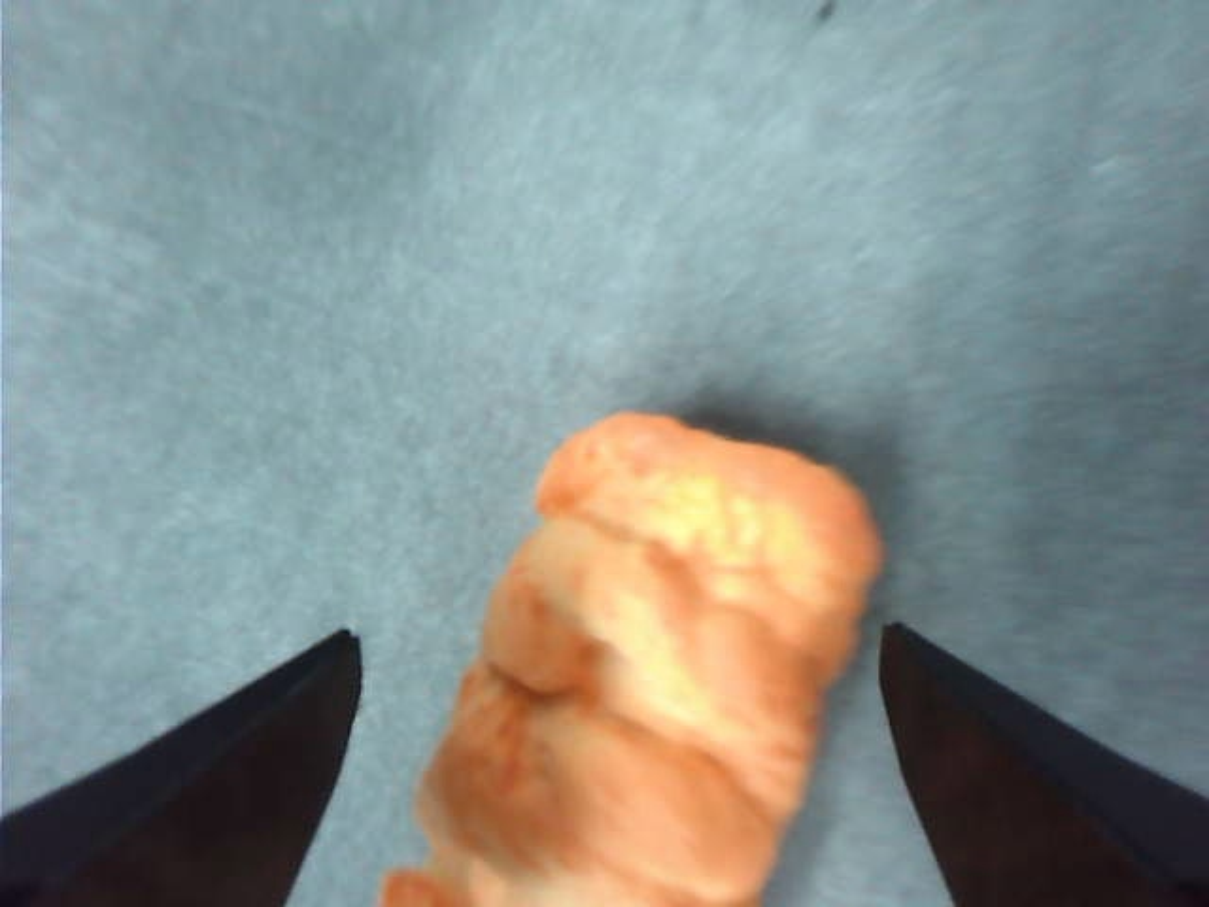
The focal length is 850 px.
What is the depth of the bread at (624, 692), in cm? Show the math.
Real span ≈ 5.3 cm
Opposite edges: (480, 639), (811, 762)
Span in pixels = √((811 − 480)² + (762 − 639)²) = 353 px
Distance = focal length × real span ÷ span in pixels = 850 × 5.3 ÷ 353 = 12.8 cm
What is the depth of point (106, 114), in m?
0.198
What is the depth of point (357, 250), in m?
0.183
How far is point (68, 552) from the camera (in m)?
0.180
